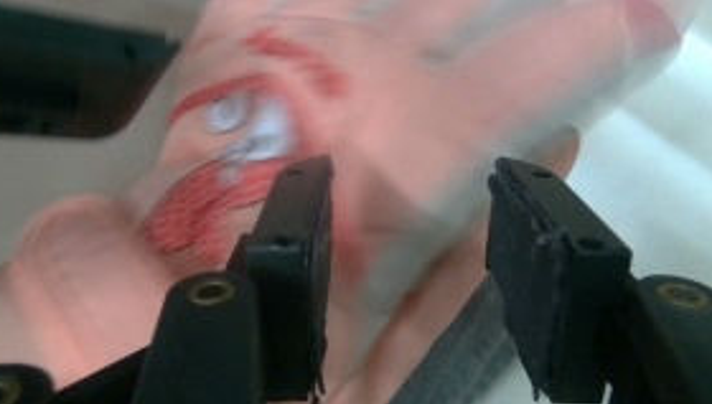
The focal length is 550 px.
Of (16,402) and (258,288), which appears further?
(258,288)

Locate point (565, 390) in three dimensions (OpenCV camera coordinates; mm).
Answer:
(30, 26, 79)

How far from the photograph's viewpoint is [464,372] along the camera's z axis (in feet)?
0.671

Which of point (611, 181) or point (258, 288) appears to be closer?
point (258, 288)

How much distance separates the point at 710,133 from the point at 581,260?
0.179 metres

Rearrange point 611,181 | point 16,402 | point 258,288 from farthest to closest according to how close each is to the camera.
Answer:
point 611,181 → point 258,288 → point 16,402

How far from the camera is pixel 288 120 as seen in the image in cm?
13.7

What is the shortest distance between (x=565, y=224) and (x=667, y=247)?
0.496ft

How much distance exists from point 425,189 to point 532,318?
1.81 inches

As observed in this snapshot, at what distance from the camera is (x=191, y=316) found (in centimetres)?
6.7

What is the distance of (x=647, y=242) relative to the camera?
0.206m

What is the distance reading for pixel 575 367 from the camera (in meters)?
0.077

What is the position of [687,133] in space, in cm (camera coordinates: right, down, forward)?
(13.0, -2.7, 21.4)

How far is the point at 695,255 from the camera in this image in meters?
0.202

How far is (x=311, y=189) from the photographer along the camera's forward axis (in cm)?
9.5

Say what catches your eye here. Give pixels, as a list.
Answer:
- blurred glove (390,41)

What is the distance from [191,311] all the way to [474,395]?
0.521 feet

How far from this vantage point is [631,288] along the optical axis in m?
0.074
